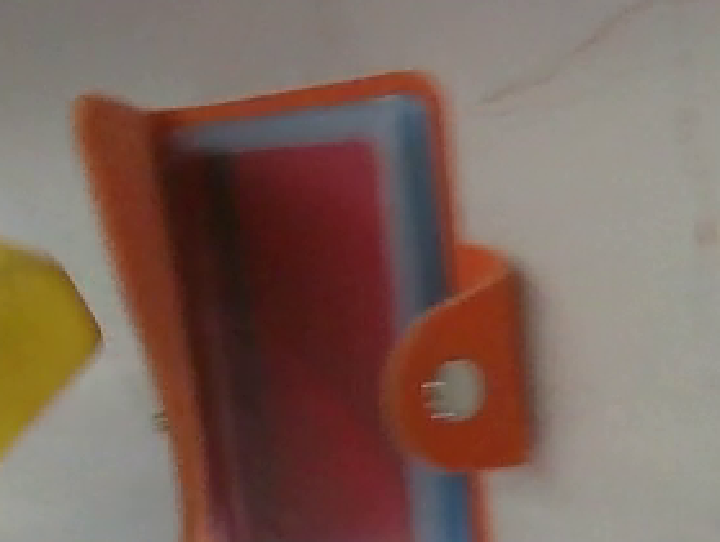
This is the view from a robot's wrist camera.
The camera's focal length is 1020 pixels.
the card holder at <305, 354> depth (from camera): 208mm
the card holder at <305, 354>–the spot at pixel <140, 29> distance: 81mm
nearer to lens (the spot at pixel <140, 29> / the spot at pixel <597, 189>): The spot at pixel <597, 189>
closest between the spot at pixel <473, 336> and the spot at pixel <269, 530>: The spot at pixel <473, 336>
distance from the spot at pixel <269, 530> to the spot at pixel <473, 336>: 90mm
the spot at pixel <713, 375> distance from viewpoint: 150mm
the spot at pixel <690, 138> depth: 147mm
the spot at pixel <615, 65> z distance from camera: 153mm
